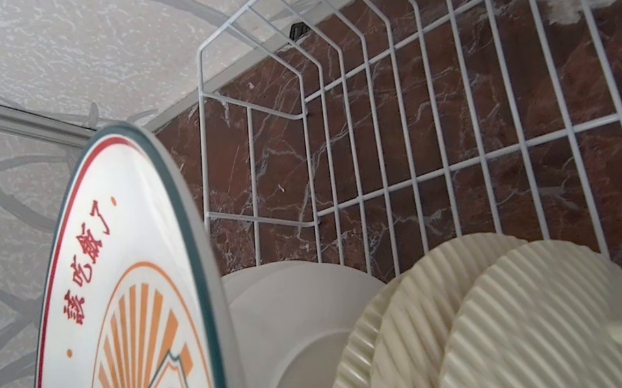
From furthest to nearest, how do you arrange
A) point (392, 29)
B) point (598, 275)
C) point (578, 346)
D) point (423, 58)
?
1. point (392, 29)
2. point (423, 58)
3. point (598, 275)
4. point (578, 346)

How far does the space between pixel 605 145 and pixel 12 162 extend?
30.64 inches

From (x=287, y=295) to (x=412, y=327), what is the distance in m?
0.104

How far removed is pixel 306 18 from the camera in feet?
1.678

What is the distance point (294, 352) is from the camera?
268mm

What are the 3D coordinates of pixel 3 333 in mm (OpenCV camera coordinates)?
(-483, 205, 626)

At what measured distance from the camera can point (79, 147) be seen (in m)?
0.755

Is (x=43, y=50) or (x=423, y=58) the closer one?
(x=423, y=58)

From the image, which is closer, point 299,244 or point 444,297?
point 444,297

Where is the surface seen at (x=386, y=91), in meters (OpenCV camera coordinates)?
(0.064, -0.087, 0.411)

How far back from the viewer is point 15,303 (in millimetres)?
646

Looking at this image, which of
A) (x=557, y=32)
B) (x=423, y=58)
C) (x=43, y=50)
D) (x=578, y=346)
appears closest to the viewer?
(x=578, y=346)

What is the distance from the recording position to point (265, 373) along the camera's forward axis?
10.18 inches

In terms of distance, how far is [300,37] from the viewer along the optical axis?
0.503 meters

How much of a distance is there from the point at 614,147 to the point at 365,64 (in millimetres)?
206

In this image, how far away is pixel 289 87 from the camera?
1.637 feet

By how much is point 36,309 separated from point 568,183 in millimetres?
734

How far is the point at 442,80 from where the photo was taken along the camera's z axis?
1.238 feet

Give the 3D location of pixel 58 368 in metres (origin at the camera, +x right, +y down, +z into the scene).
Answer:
(-0.127, 0.082, 0.204)

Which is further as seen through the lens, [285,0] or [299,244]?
[285,0]

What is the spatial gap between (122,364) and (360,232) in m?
0.275

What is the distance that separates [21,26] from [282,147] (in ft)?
1.155

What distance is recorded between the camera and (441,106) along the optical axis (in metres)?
0.375
